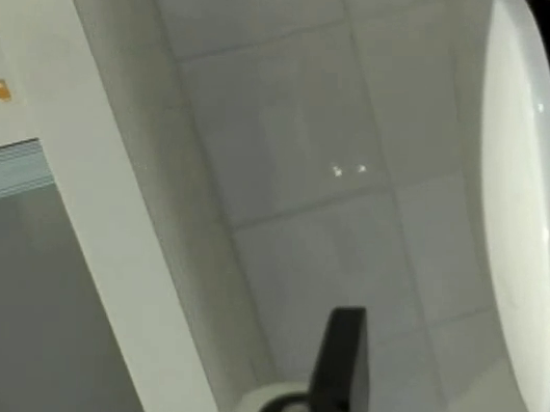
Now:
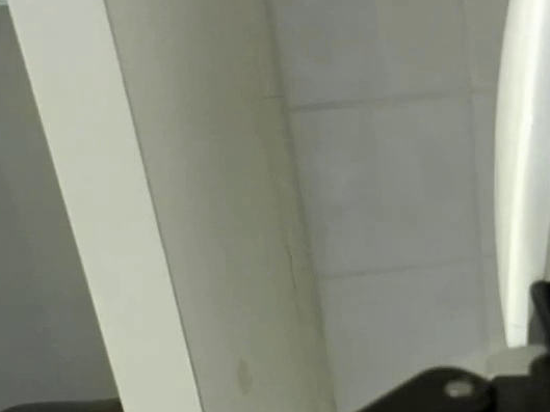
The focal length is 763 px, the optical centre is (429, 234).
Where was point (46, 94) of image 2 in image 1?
[106, 280]
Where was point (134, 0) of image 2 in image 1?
[153, 190]
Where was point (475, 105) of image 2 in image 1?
[397, 196]
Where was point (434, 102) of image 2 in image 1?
[360, 200]
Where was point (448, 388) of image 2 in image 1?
on the gripper
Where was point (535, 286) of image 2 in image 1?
moved
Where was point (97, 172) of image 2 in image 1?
[152, 333]
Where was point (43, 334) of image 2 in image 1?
out of view
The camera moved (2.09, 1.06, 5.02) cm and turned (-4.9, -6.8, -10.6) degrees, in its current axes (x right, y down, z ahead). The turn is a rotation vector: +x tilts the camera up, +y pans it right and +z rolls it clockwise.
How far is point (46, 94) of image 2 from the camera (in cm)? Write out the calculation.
In image 1: (106, 280)
Lens distortion: small
Corrected for the turn = (106, 280) rotated by (4.9, 6.8, 10.6) degrees = (210, 165)
Parallax in x = 210 − 46 = 164 px
Pixels from centre = 210 − 429 = -219 px
Depth = (focal length × move right − pixels from centre × move ahead) ÷ parallax = (763 × 2.09 − (-219) × 5.02) ÷ 164 = (1594.67 − (-1099.38)) ÷ 164 = 2694.05 ÷ 164 = 16.4 cm
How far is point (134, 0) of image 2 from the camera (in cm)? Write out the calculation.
In image 1: (153, 190)
Lens distortion: small
Corrected for the turn = (153, 190) rotated by (4.9, 6.8, 10.6) degrees = (267, 86)
Parallax in x = 267 − 134 = 133 px
Pixels from centre = 267 − 429 = -162 px
Depth = (focal length × move right − pixels from centre × move ahead) ÷ parallax = (763 × 2.09 − (-162) × 5.02) ÷ 133 = (1594.67 − (-813.24)) ÷ 133 = 2407.91 ÷ 133 = 18.1 cm
